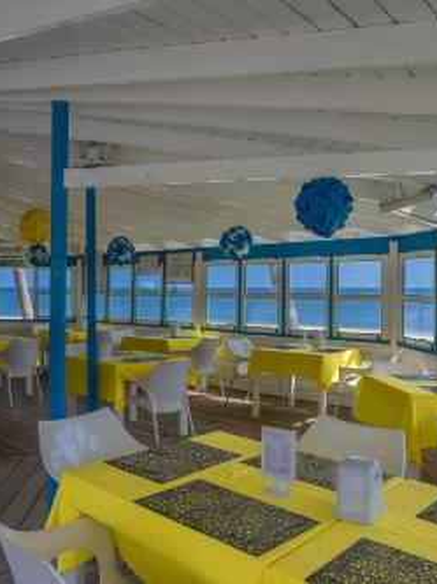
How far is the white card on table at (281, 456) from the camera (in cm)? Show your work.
Opposite edges: (278, 427), (278, 494)
Actual size ≈ 20.4 cm
Size in the image = 494 - 427 = 67 px
Focal length ≈ 540 px
Depth = focal length · actual size / size in the image = 540 · 20.4 / 67 = 164.4 cm
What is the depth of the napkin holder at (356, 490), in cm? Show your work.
Opposite edges: (360, 456), (360, 524)
Actual size ≈ 18.0 cm
Size in the image = 524 - 456 = 68 px
Depth = focal length · actual size / size in the image = 540 · 18.0 / 68 = 142.9 cm
